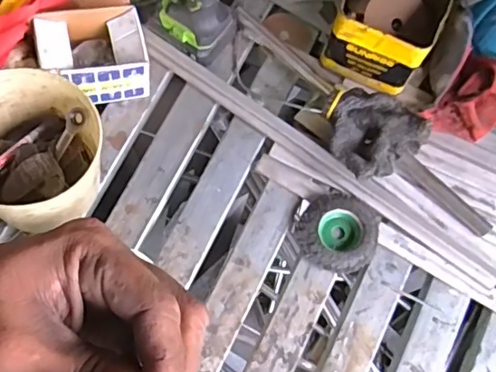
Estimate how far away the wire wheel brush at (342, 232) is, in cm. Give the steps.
Opposite edges: (296, 218), (376, 247)
Real size across the view ≈ 10.3 cm
Size in the image = √((376 − 296)² + (247 − 218)²) = 85 px
Focal length ≈ 550 px
Depth = focal length × real size ÷ size in the image = 550 × 10.3 ÷ 85 = 66.6 cm
